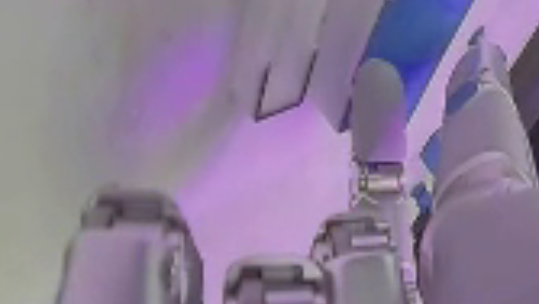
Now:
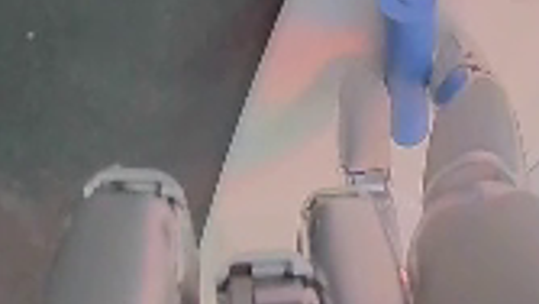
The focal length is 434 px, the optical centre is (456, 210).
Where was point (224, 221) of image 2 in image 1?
out of view
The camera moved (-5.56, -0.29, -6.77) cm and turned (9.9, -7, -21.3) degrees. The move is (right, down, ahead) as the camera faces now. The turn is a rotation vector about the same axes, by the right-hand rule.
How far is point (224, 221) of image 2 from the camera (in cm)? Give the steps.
Same point in image 1: out of view, so can't triangulate
Depth: about 15.4 cm
